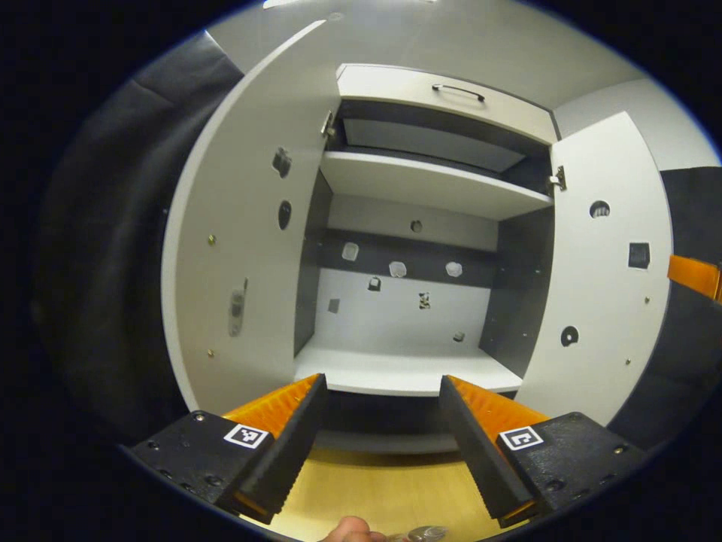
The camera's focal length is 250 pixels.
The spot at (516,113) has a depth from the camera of 0.34 meters.
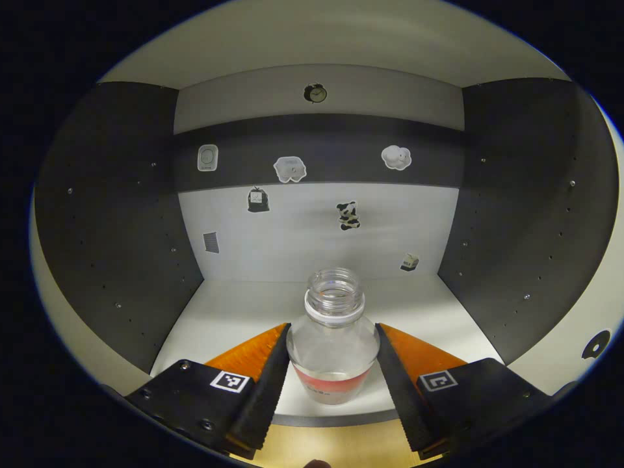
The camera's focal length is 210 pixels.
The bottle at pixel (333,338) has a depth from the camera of 0.10 meters.
